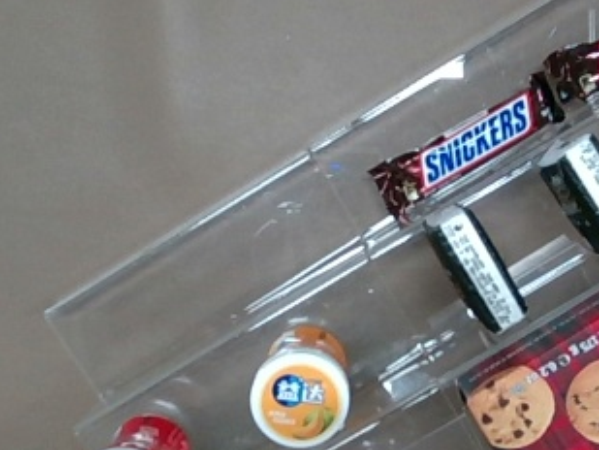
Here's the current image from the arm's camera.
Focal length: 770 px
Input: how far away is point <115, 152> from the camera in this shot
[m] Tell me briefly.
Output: Seen from the camera, point <115, 152> lies at a depth of 0.590 metres.
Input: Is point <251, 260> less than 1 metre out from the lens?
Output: yes
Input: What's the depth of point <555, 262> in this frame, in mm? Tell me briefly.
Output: Point <555, 262> has a depth from the camera of 568 millimetres.
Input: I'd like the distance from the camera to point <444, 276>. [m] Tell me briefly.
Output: The depth of point <444, 276> is 0.579 metres.
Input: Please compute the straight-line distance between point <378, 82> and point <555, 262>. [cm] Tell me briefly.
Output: distance from point <378, 82> to point <555, 262> is roughly 19.0 centimetres
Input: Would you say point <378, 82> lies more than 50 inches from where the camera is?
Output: no
